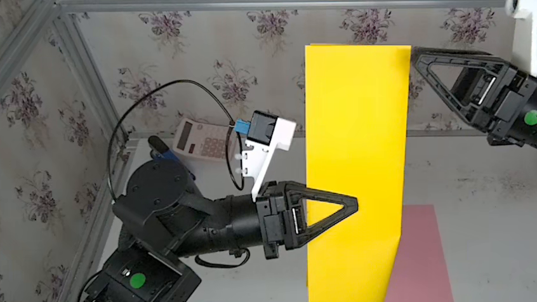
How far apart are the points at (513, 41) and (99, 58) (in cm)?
96.5
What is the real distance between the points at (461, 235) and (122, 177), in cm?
82.8
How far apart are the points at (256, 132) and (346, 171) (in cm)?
10.4
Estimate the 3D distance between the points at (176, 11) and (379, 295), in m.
0.796
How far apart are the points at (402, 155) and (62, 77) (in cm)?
90.1
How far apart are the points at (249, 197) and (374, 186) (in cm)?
13.4
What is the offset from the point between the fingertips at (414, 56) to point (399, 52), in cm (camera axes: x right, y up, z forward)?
-1.3, 0.6, 1.2
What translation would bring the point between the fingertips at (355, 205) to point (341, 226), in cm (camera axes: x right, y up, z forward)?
-1.4, -2.2, 0.3
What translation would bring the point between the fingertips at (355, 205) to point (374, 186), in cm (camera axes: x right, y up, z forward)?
2.1, 2.1, -0.5
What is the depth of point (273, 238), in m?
0.454
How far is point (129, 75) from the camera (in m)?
1.123
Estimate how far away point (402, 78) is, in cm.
47.1
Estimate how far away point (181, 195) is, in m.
0.411
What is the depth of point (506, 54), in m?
1.109
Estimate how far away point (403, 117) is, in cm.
48.2
